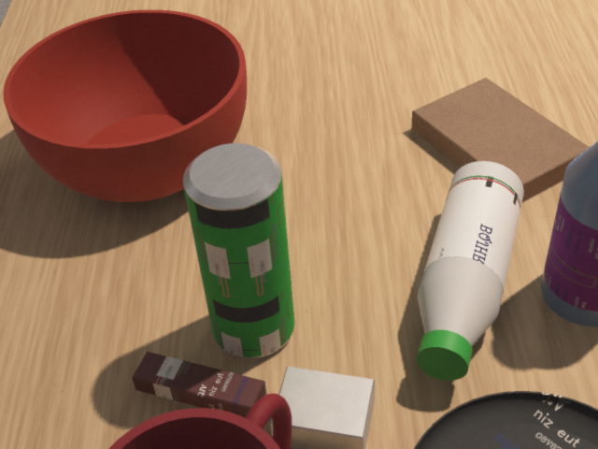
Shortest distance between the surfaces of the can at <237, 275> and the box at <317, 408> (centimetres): 2.6 cm
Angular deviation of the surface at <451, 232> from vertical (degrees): 59 deg
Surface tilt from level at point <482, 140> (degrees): 0 deg
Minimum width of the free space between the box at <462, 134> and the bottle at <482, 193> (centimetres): 1.1 cm
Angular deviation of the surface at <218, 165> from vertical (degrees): 90 deg
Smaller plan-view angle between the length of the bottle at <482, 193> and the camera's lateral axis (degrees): 72 deg
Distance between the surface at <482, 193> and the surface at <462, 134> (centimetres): 10.5 cm
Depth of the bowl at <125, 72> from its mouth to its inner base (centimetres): 7.7 cm
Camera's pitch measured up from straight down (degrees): 46 deg
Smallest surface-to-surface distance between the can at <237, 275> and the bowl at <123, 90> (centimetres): 8.7 cm
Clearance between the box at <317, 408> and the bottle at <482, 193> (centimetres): 2.8 cm
